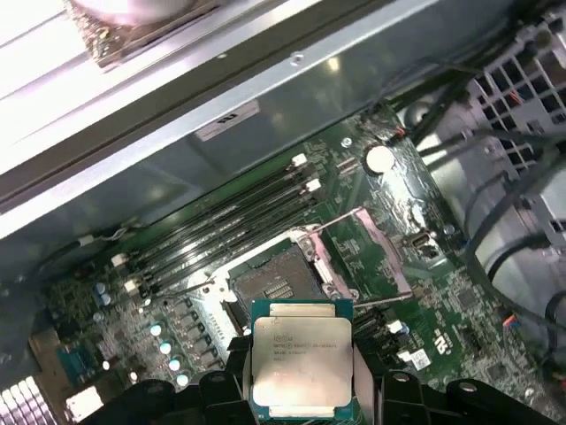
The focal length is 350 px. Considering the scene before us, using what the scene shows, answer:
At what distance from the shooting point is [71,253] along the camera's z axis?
0.232 m

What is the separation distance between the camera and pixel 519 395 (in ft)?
0.855

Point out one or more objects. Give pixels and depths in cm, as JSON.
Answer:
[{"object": "open socket", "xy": [275, 283], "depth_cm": 26.1}, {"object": "cpu", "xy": [301, 359], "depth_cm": 14.8}]

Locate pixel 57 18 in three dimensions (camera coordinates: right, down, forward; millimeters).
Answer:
(-195, -171, 299)

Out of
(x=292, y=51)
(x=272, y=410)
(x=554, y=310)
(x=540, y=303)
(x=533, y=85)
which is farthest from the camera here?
(x=540, y=303)

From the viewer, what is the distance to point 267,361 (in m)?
0.149

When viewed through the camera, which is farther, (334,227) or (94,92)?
(94,92)

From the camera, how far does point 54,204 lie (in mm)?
118

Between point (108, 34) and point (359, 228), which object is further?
point (108, 34)

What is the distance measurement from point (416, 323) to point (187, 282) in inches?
6.91

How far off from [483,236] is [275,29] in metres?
0.187

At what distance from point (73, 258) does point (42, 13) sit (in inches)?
8.68

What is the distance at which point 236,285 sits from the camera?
0.261 meters

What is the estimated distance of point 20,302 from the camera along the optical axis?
0.213 metres

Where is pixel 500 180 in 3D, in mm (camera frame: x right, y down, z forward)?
(175, -30, 279)

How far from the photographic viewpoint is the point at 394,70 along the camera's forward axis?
0.717 feet

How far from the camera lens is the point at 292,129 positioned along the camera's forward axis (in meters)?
0.228

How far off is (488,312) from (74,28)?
0.410 meters
